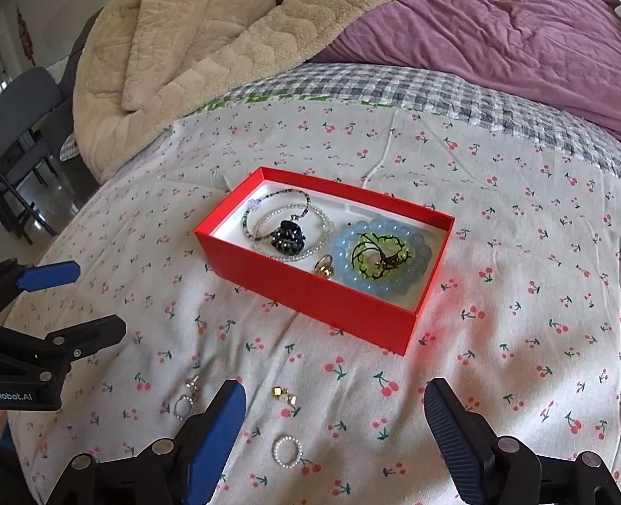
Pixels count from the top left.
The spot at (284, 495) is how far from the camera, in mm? About 148 mm.
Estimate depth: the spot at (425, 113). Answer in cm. About 34.7 cm.
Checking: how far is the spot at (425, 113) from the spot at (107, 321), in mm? About 391 mm.
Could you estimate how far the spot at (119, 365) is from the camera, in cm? About 21.9 cm.
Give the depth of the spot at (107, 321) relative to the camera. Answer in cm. About 15.0 cm.
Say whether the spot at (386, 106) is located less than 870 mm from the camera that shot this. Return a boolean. True
